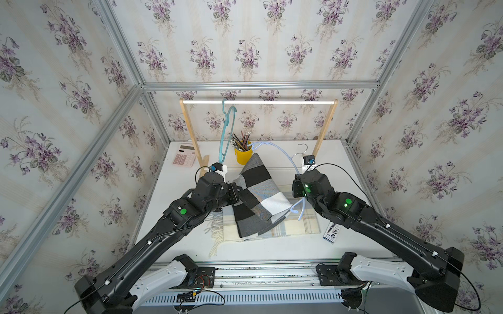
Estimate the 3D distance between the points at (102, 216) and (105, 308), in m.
0.489
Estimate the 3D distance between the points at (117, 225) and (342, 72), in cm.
125.7
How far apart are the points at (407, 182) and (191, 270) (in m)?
0.952
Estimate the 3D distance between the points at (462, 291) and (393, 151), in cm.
55.6
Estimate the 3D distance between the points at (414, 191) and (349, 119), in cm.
52.2
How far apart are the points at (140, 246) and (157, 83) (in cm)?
82.9
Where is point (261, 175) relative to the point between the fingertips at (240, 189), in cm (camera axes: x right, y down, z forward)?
8.0, -4.6, 7.2
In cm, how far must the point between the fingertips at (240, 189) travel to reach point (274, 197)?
13.0
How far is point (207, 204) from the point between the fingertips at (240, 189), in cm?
19.8
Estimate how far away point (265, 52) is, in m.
0.884
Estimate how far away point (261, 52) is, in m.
0.882
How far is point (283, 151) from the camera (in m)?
0.787
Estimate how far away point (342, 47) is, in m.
0.862
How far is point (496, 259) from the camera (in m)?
0.544
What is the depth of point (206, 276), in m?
0.745
